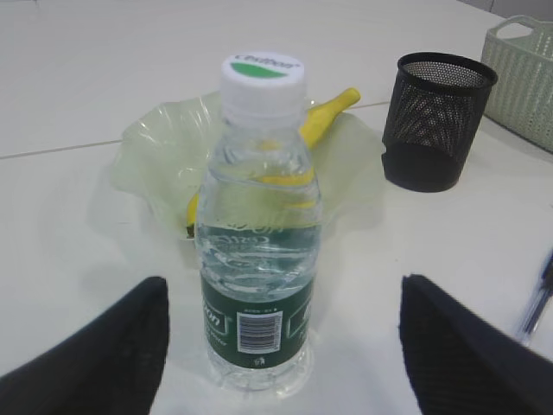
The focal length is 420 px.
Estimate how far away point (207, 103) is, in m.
0.41
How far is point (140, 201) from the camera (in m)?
0.37
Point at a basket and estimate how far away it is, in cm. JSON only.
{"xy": [521, 98], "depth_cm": 46.9}
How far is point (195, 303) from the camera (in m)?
0.28
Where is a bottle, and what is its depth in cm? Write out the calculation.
Position in the image: (260, 209)
Endpoints: (197, 217), (319, 227)
Apparent size = √((319 − 197)² + (227 − 217)²) = 122 px
True size ≈ 5.4 cm
Distance from the camera = focal length × true size / apparent size = 420 × 5.4 / 122 = 18.6 cm
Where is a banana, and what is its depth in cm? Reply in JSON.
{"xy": [321, 116], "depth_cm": 38.1}
